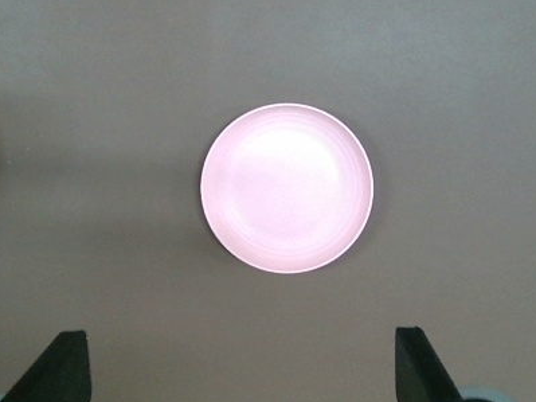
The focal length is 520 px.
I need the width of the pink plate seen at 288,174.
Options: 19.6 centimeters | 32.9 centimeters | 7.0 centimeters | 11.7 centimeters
19.6 centimeters
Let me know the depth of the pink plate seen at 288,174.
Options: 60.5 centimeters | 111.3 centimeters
60.5 centimeters
